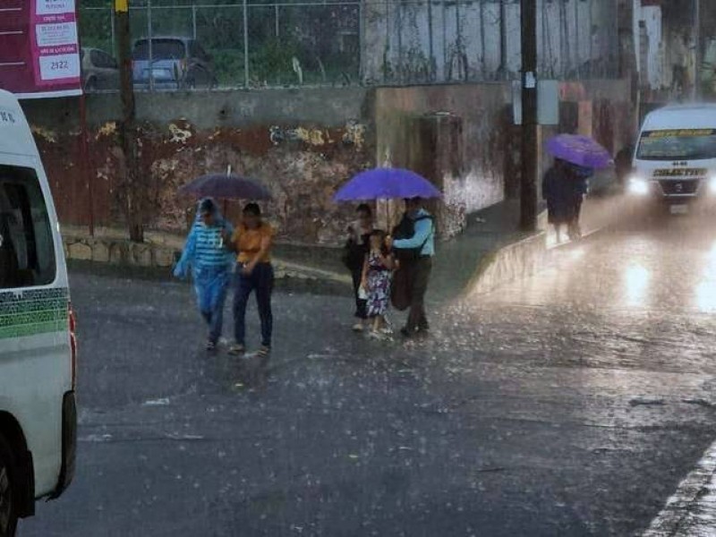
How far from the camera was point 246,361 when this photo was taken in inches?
552

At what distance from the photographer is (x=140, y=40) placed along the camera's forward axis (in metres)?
23.7

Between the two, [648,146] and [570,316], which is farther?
[648,146]

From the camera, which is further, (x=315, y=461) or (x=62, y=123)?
(x=62, y=123)

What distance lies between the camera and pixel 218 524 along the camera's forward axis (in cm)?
796

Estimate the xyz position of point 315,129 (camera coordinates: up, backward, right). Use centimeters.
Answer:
(195, -2197, -60)

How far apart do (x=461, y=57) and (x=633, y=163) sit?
5055mm

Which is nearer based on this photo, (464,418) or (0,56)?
(464,418)

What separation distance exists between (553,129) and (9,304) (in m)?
26.6

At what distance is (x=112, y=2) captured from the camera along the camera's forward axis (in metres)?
25.8

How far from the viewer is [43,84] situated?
22.0 metres

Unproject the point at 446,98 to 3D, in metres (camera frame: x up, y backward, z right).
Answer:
(2.72, -25.11, 1.41)

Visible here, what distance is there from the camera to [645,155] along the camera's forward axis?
98.8 ft

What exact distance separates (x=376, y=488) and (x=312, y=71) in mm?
14696

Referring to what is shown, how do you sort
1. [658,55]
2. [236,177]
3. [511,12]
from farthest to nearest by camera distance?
[658,55] → [511,12] → [236,177]

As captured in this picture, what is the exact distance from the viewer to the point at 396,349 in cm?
1493

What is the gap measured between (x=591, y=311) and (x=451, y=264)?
9.48ft

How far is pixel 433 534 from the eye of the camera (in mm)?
7805

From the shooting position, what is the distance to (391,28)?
2425 centimetres

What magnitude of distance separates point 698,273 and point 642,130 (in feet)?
31.6

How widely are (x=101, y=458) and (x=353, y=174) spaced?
12.4 m

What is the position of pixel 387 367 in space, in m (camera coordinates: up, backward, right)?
(-0.87, -13.81, 0.26)

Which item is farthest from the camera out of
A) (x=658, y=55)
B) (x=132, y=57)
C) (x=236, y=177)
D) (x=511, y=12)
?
(x=658, y=55)
